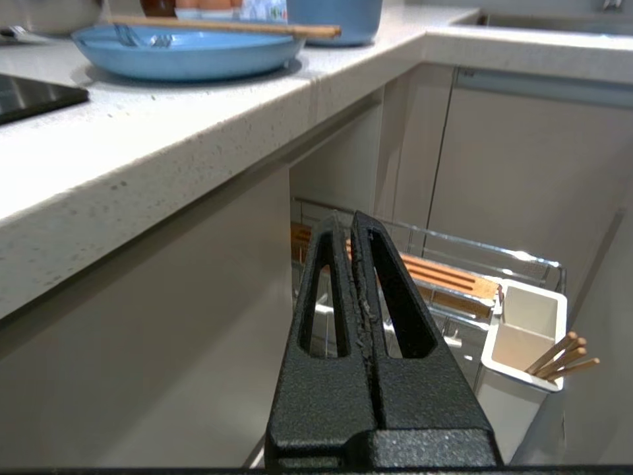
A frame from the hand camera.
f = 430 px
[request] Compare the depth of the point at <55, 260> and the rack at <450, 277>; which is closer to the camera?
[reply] The point at <55, 260>.
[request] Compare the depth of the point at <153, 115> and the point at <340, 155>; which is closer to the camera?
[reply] The point at <153, 115>.
